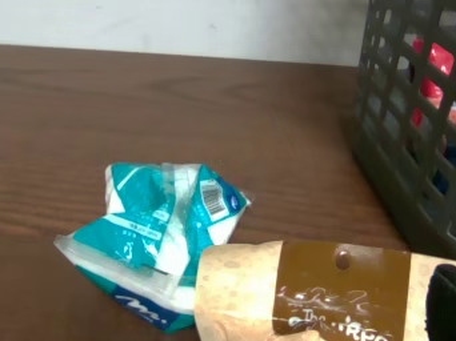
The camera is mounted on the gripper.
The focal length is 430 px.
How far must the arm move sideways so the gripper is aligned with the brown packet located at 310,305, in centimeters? right by 6.7 cm
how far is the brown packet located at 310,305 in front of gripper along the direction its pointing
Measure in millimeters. 97 mm
